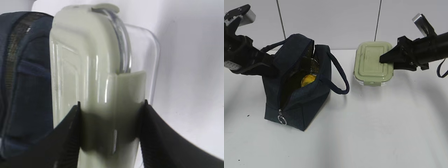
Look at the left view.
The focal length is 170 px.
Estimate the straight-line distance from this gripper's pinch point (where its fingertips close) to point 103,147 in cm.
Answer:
2.4

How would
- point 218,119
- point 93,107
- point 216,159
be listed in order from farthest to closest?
point 218,119
point 93,107
point 216,159

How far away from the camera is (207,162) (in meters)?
0.058

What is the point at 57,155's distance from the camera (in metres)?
0.063

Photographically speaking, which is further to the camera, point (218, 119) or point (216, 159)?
point (218, 119)

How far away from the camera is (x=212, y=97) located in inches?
8.78

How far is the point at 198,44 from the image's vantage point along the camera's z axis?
0.799ft

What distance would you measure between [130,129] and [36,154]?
0.195ft

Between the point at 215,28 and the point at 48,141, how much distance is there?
0.806 ft

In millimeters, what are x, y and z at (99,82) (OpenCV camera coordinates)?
(-8, 3, 98)

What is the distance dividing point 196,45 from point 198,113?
0.310 feet

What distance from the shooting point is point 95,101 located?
3.95 inches

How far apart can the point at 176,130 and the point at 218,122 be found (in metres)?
0.057

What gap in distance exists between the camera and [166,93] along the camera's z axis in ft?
0.881

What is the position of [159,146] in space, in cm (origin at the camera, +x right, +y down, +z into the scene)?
(1.9, 2.9, 7.2)

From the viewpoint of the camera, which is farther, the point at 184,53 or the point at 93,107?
the point at 184,53

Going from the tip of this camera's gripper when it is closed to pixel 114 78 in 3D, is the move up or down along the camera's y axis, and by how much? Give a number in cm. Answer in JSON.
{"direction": "up", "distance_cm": 2.5}

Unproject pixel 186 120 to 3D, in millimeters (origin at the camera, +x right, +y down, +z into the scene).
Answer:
(103, 60, 242)

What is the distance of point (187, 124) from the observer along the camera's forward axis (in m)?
0.241

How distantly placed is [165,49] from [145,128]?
0.689 ft

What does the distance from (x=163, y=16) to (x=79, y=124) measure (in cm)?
25.6

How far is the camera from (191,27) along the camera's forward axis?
255 mm

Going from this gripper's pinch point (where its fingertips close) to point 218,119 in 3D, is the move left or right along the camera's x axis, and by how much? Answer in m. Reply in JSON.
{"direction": "right", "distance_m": 0.132}

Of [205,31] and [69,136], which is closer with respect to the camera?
[69,136]

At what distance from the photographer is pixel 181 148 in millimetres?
68

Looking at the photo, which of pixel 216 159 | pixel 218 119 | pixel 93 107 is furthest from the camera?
pixel 218 119

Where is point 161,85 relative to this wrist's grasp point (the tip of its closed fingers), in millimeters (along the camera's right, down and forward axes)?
(79, -13, 156)
